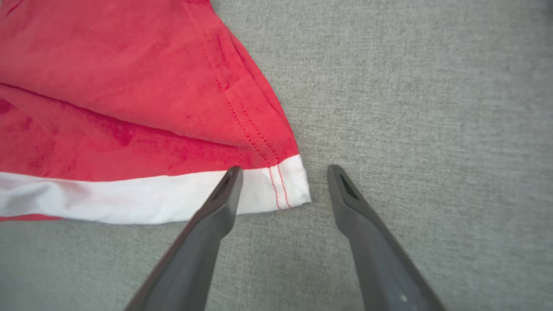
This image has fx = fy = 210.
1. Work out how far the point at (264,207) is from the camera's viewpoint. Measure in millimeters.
About 104 millimeters.
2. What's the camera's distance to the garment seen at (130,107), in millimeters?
Looks like 124 millimeters.
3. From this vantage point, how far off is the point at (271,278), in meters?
Its depth is about 0.099 meters.
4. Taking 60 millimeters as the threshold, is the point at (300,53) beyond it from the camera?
yes
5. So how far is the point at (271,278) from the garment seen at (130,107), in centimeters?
approx 12.3 centimeters
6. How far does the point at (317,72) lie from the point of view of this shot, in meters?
It's roughly 0.114 meters from the lens.
